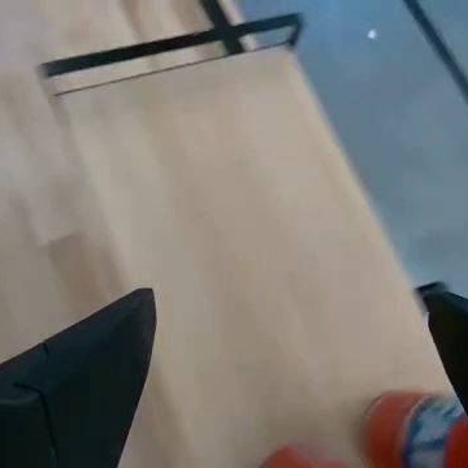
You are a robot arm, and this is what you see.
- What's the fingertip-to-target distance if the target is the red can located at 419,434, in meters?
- About 0.171 meters
